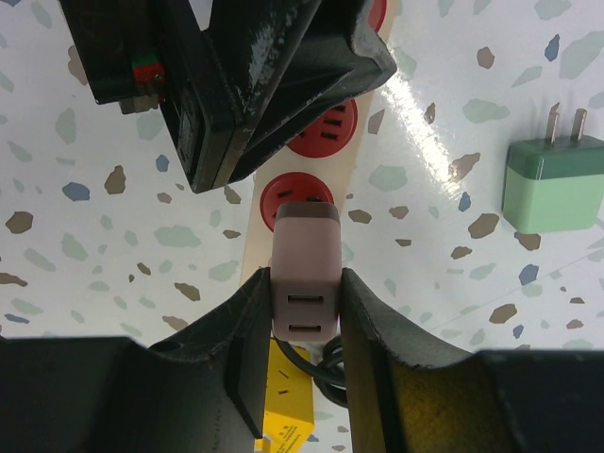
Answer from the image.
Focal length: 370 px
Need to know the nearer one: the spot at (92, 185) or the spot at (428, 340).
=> The spot at (428, 340).
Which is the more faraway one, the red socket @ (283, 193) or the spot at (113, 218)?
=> The spot at (113, 218).
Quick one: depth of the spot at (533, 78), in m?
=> 0.183 m.
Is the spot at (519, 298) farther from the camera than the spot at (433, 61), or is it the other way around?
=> The spot at (519, 298).
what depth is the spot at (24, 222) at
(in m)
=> 0.225 m.
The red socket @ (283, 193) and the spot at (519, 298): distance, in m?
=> 0.175 m.
